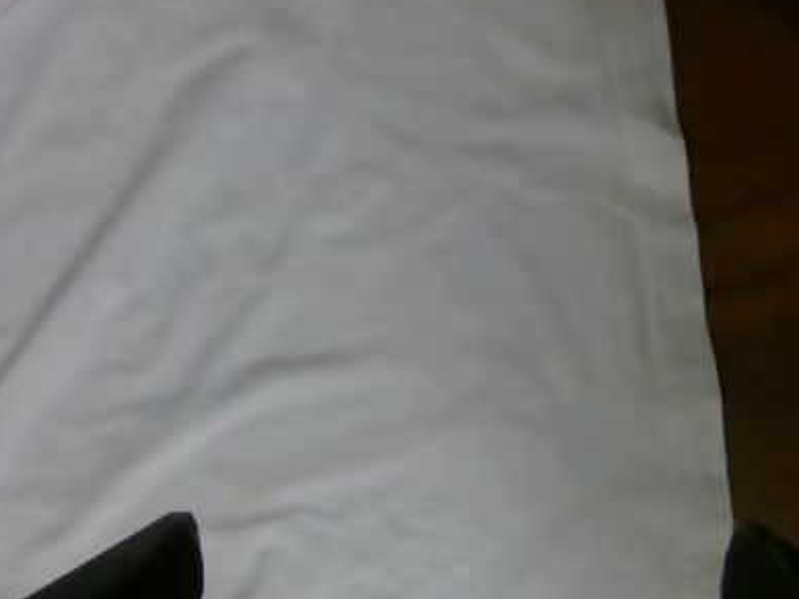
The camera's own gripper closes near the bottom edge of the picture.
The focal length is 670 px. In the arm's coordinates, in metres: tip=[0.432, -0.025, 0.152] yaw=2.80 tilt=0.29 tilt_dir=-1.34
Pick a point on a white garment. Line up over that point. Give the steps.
White garment: at (256, 250)
Spot straight below the gripper: (535, 341)
Offset right in the picture ≈ -0.110 m
Offset up in the picture ≈ 0.032 m
Picture right, in the arm's axes = (cos(yaw), sin(yaw)) = (cos(2.80), sin(2.80)) = (-0.942, 0.335)
Picture up, in the arm's axes = (-sin(yaw), cos(yaw)) = (-0.335, -0.942)
Move = offset right × picture right + offset up × picture up = -0.110 × (-0.942, 0.335) + 0.032 × (-0.335, -0.942) = (0.093, -0.067) m
New position = tip + move = (0.432, -0.025) + (0.093, -0.067) = (0.525, -0.092) m
Distance to move = √(0.093² + (-0.067)²) = 0.115 m
Lined up to begin with (within 0.02 m)? 0.115 ≥ 0.02, so no
